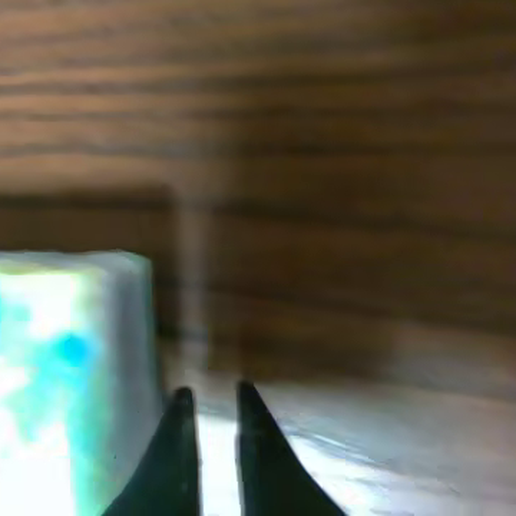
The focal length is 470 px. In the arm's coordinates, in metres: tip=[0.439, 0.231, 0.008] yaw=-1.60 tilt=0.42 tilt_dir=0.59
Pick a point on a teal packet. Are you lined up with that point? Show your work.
Teal packet: pixel (22, 331)
Spot straight below the gripper: (218, 398)
Error right in the picture ≈ -0.030 m
Error up in the picture ≈ 0.022 m
Picture right, in the arm's axes = (cos(yaw), sin(yaw)) = (cos(-1.60), sin(-1.60)) = (-0.029, -1.000)
Picture up, in the arm's axes = (-sin(yaw), cos(yaw)) = (1.000, -0.029)
Move = error right × picture right + error up × picture up = -0.030 × (-0.029, -1.000) + 0.022 × (1.000, -0.029) = (0.023, 0.029) m
New position = tip + move = (0.439, 0.231) + (0.023, 0.029) = (0.462, 0.260) m
Length of the move = √(0.023² + 0.029²) = 0.037 m
Lined up (within 0.02 m)? 0.037 ≥ 0.02, so no
